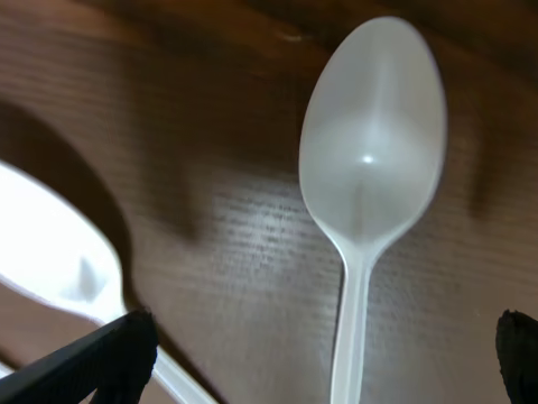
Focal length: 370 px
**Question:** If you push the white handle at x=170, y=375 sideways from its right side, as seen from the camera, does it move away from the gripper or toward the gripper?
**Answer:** away from the gripper

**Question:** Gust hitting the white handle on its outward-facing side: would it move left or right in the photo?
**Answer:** right

